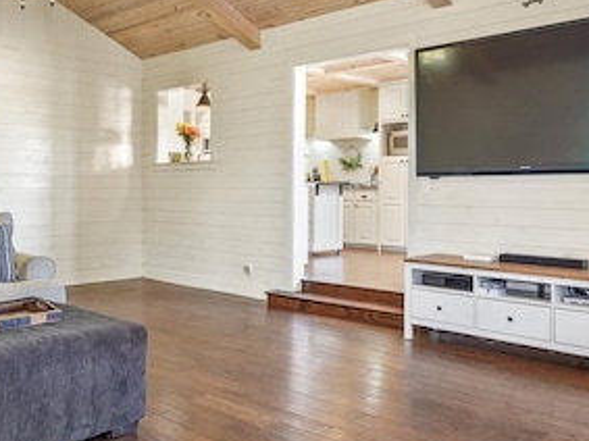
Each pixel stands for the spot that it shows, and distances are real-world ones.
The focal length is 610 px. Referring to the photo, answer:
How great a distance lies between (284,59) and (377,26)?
104 centimetres

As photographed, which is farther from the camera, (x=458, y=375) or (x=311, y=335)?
(x=311, y=335)

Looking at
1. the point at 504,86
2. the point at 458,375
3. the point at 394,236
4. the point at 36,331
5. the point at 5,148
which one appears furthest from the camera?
the point at 394,236

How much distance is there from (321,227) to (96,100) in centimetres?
333

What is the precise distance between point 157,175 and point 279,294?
2.41 metres

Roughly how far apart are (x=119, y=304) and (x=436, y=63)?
3.50 m

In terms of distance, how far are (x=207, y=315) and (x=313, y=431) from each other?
8.60 feet

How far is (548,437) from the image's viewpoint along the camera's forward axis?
295 cm

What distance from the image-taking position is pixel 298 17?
5760 millimetres

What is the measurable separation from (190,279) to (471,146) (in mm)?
3475

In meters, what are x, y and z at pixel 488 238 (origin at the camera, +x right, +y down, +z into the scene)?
(1.42, 0.12, 4.84)

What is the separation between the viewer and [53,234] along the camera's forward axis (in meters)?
6.50

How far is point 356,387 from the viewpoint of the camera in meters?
3.51

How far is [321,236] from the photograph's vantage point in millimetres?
8208

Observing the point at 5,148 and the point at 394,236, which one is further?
the point at 394,236

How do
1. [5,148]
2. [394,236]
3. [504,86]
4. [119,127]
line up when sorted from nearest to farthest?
[504,86]
[5,148]
[119,127]
[394,236]

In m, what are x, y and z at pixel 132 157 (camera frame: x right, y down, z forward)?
(-2.04, -0.79, 7.32)

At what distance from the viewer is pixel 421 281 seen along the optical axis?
475cm

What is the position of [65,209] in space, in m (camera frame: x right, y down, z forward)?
(-2.62, -0.13, 6.60)

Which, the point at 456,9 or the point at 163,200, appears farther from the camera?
the point at 163,200

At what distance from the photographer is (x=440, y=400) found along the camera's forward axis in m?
3.38

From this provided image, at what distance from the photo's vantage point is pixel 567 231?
449 centimetres

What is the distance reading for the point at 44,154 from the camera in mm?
6375
